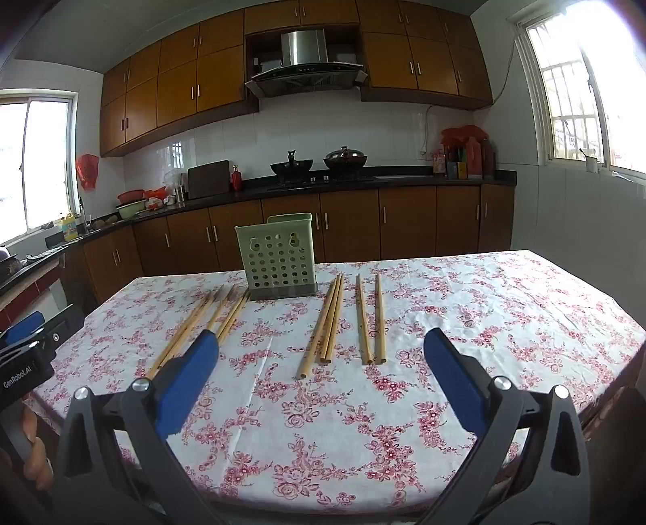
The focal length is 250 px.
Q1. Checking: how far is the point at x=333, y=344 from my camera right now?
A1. Around 1.0 ft

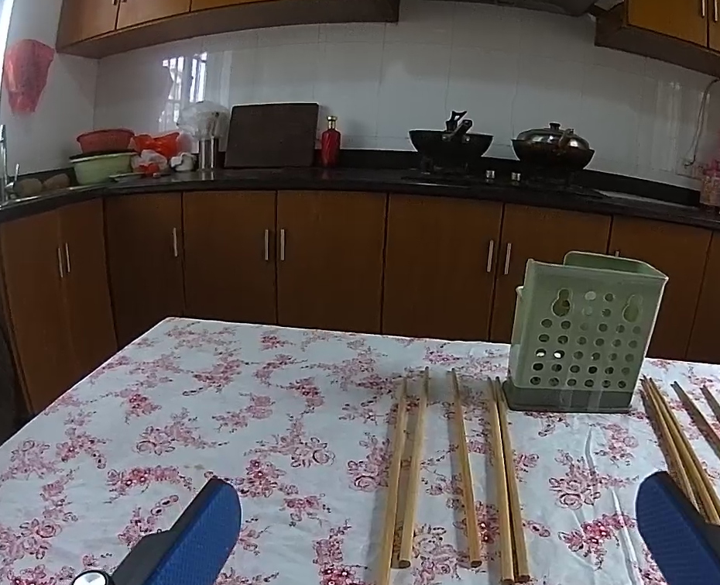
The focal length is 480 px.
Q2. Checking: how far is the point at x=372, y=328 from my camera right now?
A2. Around 5.5 ft

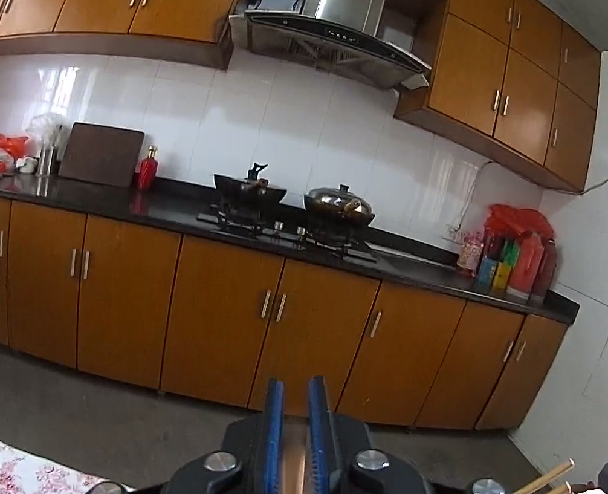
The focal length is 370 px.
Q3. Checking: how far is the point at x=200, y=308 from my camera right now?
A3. Around 4.3 ft

